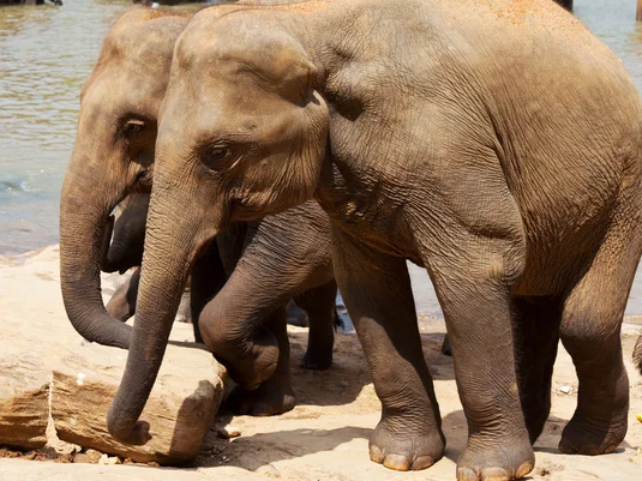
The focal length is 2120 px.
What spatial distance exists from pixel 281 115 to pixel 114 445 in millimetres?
1537

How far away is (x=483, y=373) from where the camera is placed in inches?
250

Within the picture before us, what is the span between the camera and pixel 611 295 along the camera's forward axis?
6.92m

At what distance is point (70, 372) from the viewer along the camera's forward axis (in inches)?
266

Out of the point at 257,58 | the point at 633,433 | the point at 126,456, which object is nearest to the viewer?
the point at 257,58

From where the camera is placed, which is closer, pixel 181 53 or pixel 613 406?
pixel 181 53

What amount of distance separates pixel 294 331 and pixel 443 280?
5156 millimetres

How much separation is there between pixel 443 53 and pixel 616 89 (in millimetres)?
850

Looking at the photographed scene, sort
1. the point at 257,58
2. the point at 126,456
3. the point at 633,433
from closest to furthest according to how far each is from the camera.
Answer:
1. the point at 257,58
2. the point at 126,456
3. the point at 633,433

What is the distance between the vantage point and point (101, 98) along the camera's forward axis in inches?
309

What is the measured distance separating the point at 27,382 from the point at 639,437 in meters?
2.75

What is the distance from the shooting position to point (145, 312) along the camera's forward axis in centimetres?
576

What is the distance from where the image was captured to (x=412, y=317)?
22.9 feet

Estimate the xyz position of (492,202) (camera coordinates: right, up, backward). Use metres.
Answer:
(0.49, 0.11, -6.10)

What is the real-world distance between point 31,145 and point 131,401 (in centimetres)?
1524

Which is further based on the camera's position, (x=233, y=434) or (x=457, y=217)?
(x=233, y=434)

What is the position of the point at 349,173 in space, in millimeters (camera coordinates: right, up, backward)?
(83, 193, -6078)

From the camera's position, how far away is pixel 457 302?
624 cm

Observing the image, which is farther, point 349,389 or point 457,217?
point 349,389

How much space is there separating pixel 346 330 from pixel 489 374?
5658 mm

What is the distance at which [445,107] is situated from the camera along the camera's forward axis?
5974 millimetres

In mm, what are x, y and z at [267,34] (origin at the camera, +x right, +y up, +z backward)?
(-146, 557, -5715)

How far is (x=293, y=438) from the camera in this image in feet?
24.4
